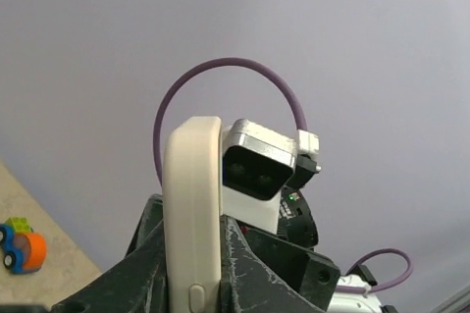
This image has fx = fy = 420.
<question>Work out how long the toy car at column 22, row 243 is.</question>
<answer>101 millimeters</answer>
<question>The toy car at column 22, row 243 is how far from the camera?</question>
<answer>695 millimeters</answer>
